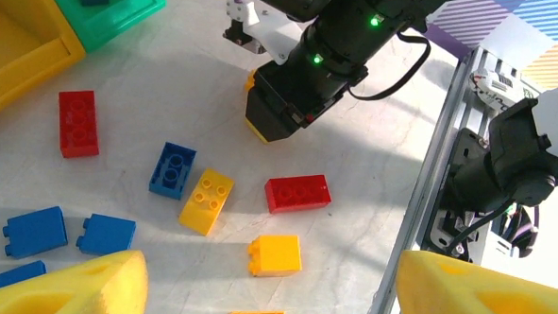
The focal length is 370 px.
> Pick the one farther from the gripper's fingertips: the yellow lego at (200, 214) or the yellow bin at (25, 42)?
the yellow bin
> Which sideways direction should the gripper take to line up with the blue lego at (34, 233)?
left
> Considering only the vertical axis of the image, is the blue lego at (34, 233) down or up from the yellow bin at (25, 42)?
down
